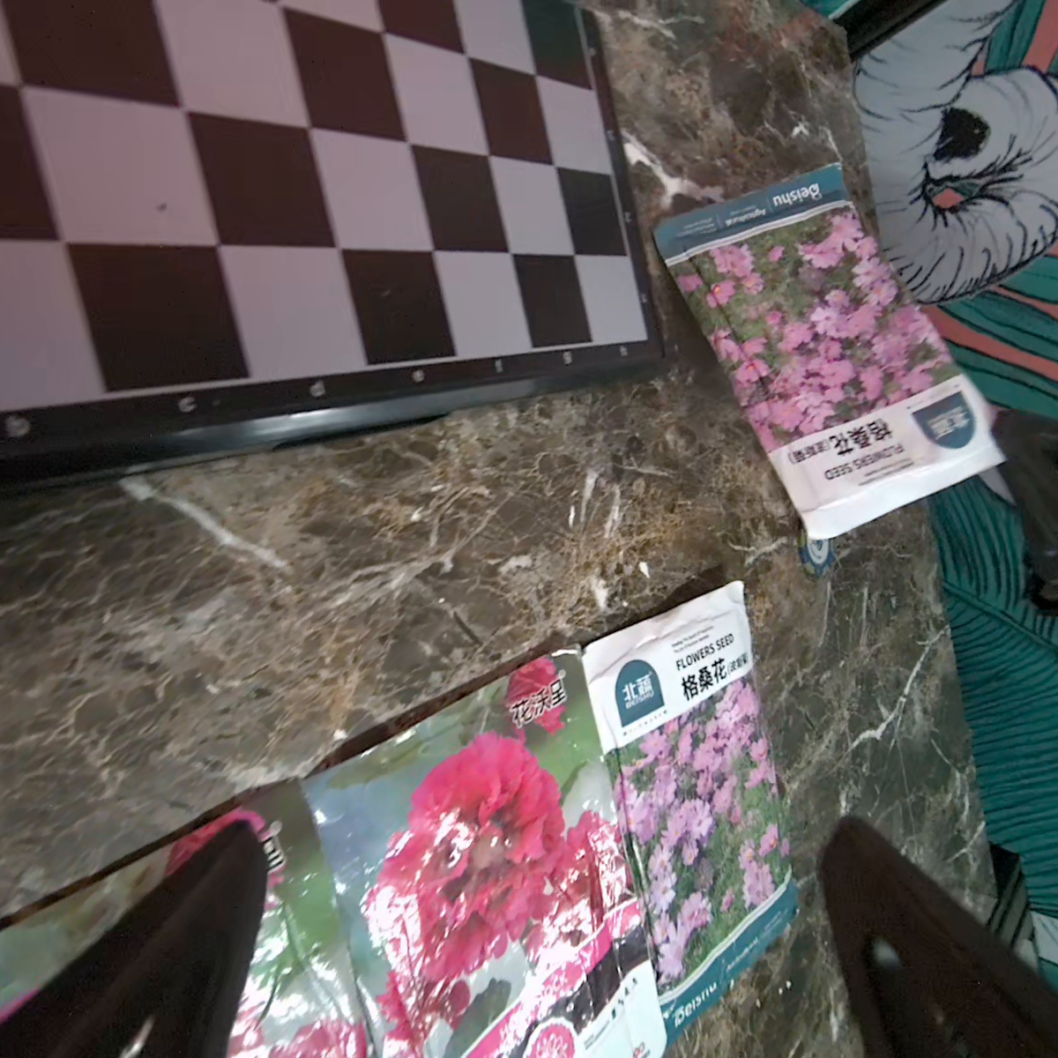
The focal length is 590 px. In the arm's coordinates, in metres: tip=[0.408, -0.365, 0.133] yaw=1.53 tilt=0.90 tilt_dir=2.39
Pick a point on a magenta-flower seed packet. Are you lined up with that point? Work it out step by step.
Magenta-flower seed packet: pixel (469, 821)
Going straight down, the gripper lands at: (308, 743)
Error right in the picture ≈ 0.055 m
Error up in the picture ≈ -0.030 m
Picture right, in the arm's axes = (cos(yaw), sin(yaw)) = (cos(1.53), sin(1.53)) = (0.041, 0.999)
Picture up, in the arm's axes = (-sin(yaw), cos(yaw)) = (-0.999, 0.041)
Move = error right × picture right + error up × picture up = 0.055 × (0.041, 0.999) + (-0.030) × (-0.999, 0.041) = (0.032, 0.054) m
New position = tip + move = (0.408, -0.365) + (0.032, 0.054) = (0.440, -0.311) m
Length of the move = √(0.032² + 0.054²) = 0.063 m
Lined up (within 0.02 m)? 0.063 ≥ 0.02, so no
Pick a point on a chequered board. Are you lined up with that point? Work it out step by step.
Chequered board: pixel (40, 204)
Going straight down, the gripper lands at: (308, 743)
Error right in the picture ≈ -0.075 m
Error up in the picture ≈ 0.118 m
Picture right, in the arm's axes = (cos(yaw), sin(yaw)) = (cos(1.53), sin(1.53)) = (0.041, 0.999)
Picture up, in the arm's axes = (-sin(yaw), cos(yaw)) = (-0.999, 0.041)
Move = error right × picture right + error up × picture up = -0.075 × (0.041, 0.999) + 0.118 × (-0.999, 0.041) = (-0.121, -0.070) m
New position = tip + move = (0.408, -0.365) + (-0.121, -0.070) = (0.287, -0.435) m
Length of the move = √((-0.121)² + (-0.070)²) = 0.140 m
Lined up (within 0.02 m)? 0.140 ≥ 0.02, so no
